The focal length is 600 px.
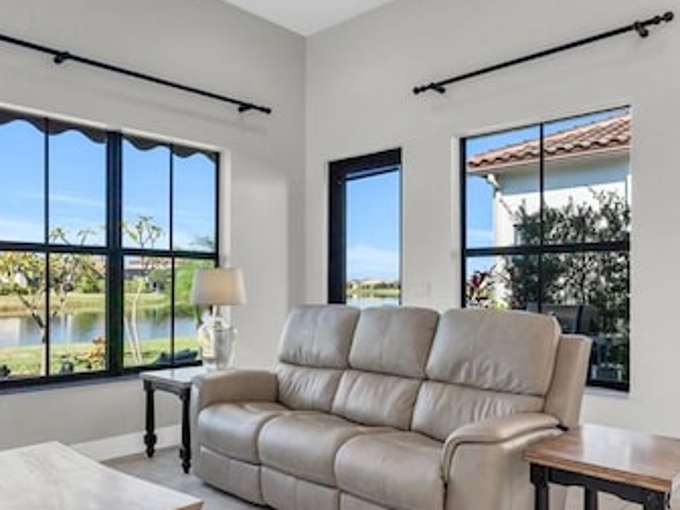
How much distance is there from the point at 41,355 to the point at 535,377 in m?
3.16

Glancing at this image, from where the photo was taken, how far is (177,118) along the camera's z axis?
4.66 m

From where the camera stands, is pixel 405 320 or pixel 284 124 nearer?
pixel 405 320

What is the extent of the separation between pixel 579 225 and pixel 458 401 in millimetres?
1732

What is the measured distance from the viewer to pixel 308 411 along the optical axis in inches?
137

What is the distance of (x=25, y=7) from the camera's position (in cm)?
391

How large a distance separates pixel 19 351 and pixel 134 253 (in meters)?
1.02

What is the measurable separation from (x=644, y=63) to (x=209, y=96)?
308 centimetres

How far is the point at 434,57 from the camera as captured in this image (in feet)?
15.4

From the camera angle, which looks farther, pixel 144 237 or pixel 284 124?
pixel 284 124

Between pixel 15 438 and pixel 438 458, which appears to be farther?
pixel 15 438

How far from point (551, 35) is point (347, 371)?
2.58m

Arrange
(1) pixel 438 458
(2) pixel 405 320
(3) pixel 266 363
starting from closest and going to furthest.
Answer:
(1) pixel 438 458 < (2) pixel 405 320 < (3) pixel 266 363

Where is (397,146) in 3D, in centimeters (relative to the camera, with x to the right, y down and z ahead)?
(48, -87, 495)

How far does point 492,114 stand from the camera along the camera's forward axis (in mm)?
4299

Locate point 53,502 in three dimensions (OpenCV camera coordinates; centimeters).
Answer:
(-101, 88, 207)

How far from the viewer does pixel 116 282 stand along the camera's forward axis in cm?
436

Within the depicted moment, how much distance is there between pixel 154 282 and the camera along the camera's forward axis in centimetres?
458

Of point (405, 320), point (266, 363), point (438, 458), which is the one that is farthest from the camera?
point (266, 363)

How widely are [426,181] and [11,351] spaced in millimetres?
3158

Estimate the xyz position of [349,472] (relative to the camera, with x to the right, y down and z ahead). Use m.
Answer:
(0.04, 0.98, 2.62)

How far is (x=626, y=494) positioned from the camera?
195 centimetres

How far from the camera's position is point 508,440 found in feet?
7.50
